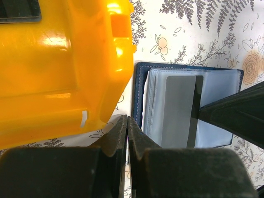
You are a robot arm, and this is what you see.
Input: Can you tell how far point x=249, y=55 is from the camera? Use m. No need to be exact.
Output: approx. 0.21 metres
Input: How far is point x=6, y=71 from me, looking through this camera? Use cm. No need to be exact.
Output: approx. 10 centimetres
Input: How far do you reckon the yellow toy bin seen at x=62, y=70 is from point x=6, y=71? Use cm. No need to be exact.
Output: approx. 3 centimetres
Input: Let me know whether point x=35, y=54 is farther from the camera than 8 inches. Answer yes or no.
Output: no
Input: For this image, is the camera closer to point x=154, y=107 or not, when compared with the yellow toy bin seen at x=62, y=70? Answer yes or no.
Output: no
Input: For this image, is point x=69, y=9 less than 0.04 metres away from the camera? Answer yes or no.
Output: no
